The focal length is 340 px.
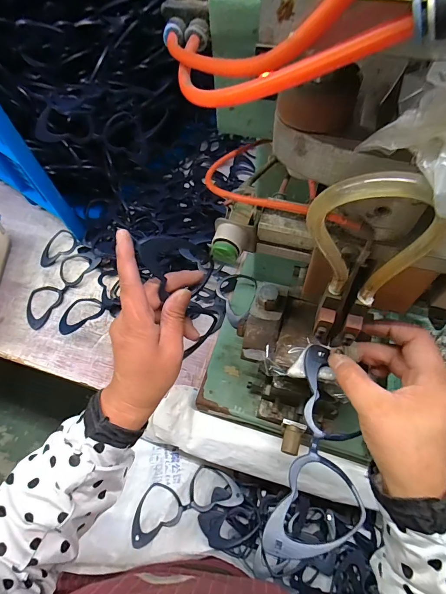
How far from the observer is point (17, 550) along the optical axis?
0.863 ft

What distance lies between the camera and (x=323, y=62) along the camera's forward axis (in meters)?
0.106

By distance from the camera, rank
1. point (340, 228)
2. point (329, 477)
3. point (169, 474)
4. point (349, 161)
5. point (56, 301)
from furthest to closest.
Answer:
point (56, 301), point (169, 474), point (329, 477), point (340, 228), point (349, 161)

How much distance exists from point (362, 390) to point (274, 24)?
21.7 cm

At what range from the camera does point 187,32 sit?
0.197 meters

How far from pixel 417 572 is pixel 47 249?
0.640 meters

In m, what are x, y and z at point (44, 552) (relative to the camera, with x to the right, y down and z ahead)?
(-0.143, 0.205, 0.272)

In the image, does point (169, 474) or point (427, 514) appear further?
point (169, 474)

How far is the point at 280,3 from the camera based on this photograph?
10.6 centimetres

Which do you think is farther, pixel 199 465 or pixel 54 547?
pixel 199 465

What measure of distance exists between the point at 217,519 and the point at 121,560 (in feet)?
0.416

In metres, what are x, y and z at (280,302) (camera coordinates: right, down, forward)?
(0.053, 0.005, 0.313)

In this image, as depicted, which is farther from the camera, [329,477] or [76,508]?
[329,477]

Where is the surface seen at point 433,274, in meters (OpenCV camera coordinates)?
(0.119, -0.013, 0.192)

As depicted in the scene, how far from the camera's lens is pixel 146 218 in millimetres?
540

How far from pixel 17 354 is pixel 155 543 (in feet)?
1.071

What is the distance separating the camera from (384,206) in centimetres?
16.6

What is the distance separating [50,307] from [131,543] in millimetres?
357

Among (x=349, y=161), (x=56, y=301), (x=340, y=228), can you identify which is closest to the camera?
(x=349, y=161)

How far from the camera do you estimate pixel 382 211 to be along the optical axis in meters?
0.168

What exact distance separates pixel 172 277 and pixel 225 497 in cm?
35.3

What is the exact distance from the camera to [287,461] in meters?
0.416

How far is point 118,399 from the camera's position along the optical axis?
0.944 ft
